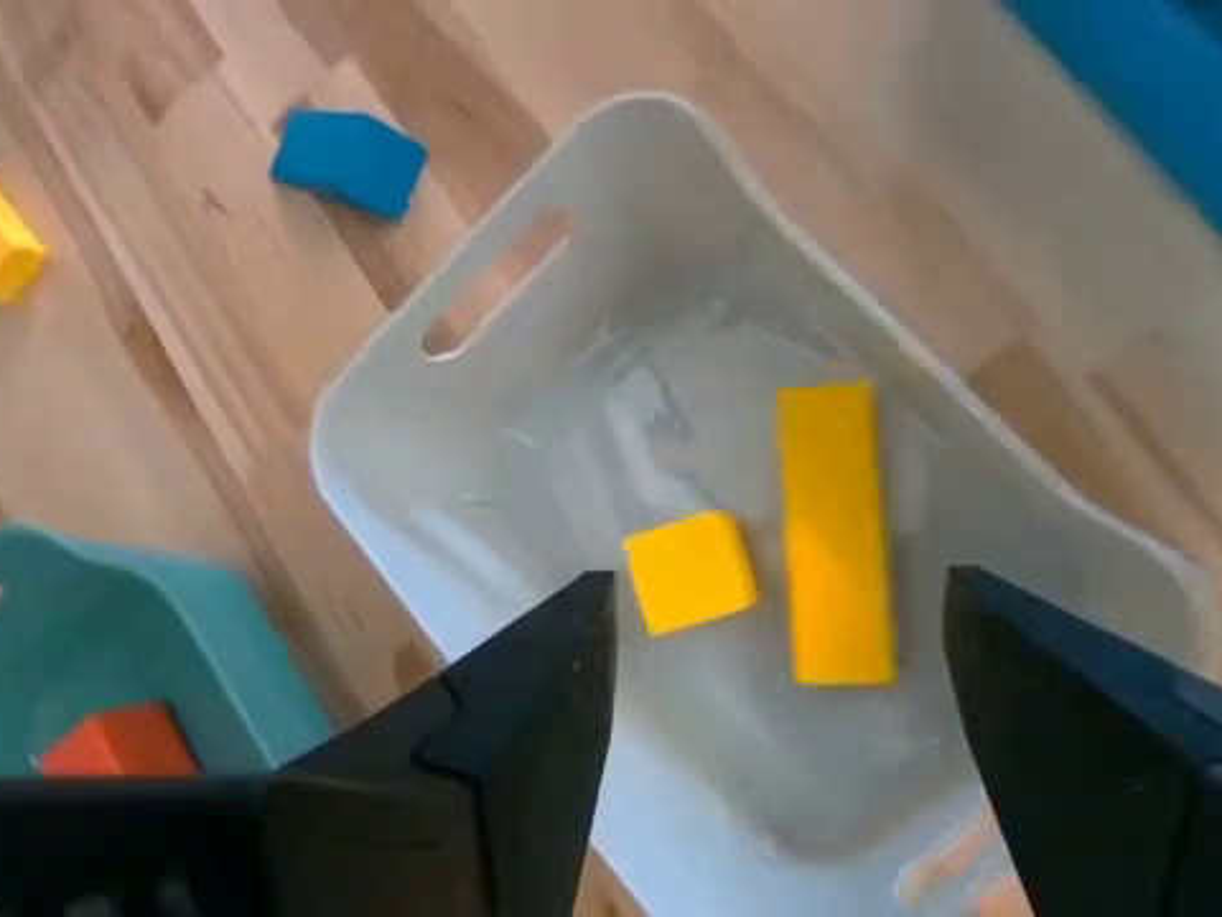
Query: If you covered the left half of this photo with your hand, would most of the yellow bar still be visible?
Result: yes
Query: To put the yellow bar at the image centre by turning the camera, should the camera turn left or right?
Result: right
